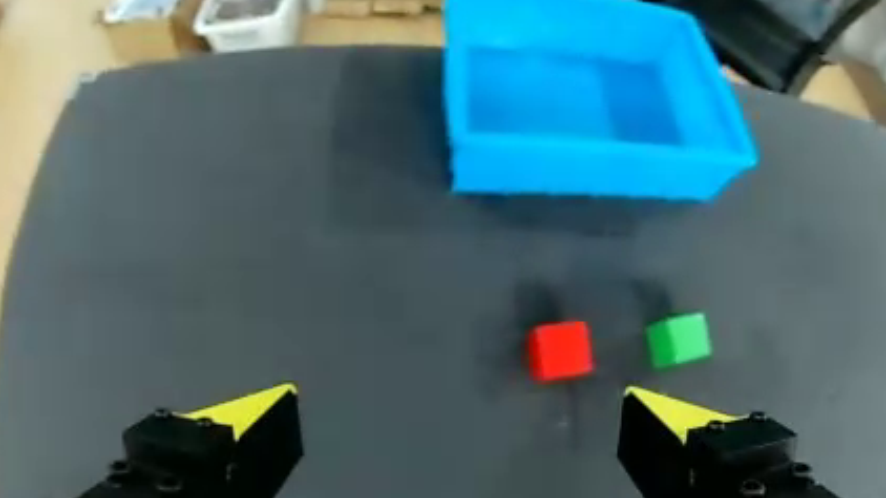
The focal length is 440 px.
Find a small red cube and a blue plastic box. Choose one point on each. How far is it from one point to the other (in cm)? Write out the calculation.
Small red cube: at (559, 345), depth ≈ 25.0 cm
Blue plastic box: at (582, 93), depth ≈ 37.0 cm
Difference in the image plane ≈ 19.6 cm
Depth difference = 37.0 − 25.0 = 12.0 cm
Total distance = √(difference in the image plane² + depth difference²) = √(19.6² + 12.0²) = 23.0 cm
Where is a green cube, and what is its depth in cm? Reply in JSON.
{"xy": [677, 341], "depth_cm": 25.7}
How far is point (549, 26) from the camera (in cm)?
35.7
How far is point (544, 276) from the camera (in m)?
0.30
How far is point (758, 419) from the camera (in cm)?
6.1
